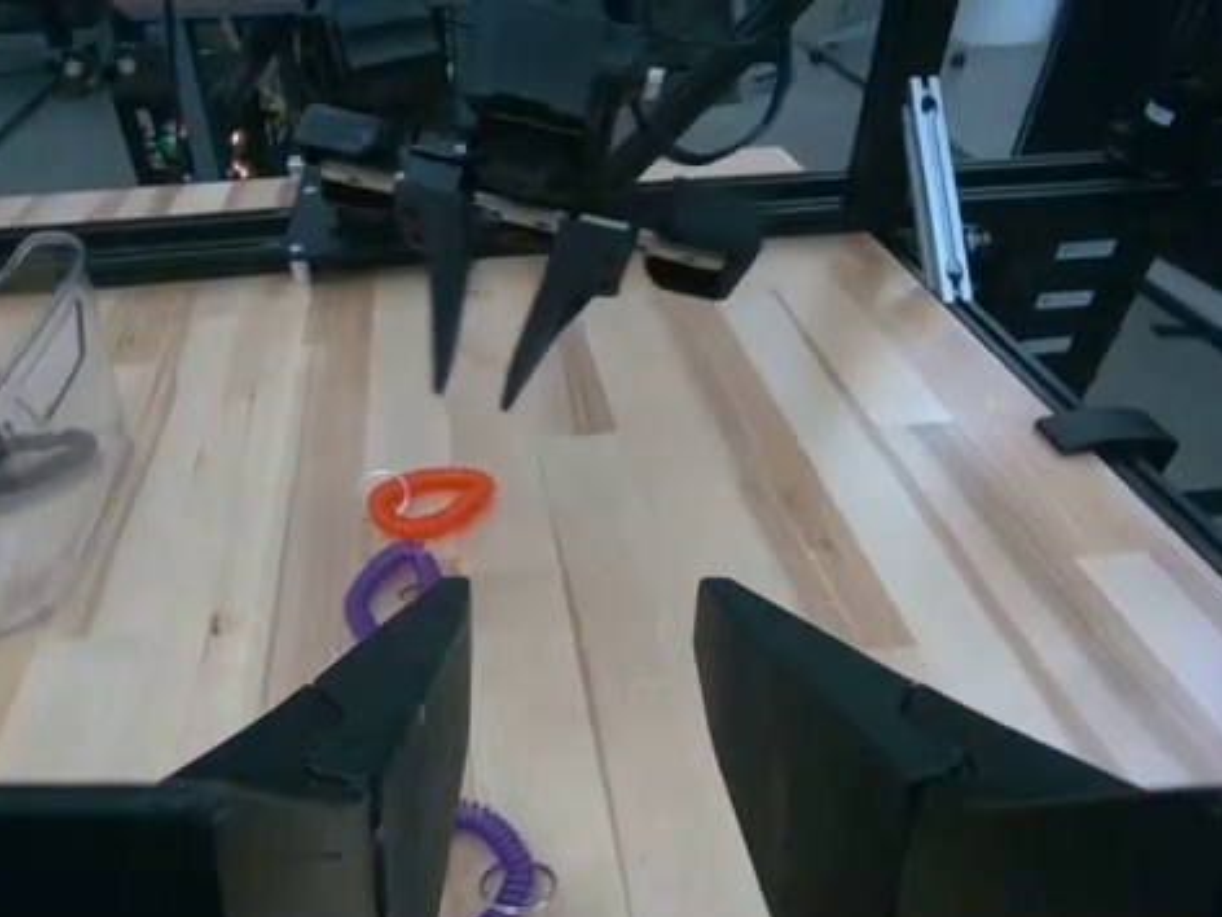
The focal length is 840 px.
<question>If a depth image from this camera shows near things brighter, would the orange keychain at pixel (x=441, y=480) appear darker than the purple keychain at pixel (x=488, y=827)?</question>
<answer>yes</answer>
<question>If the picture were flipped upside down, would the purple keychain at pixel (x=488, y=827) be above the orange keychain at pixel (x=441, y=480)?</question>
<answer>yes</answer>
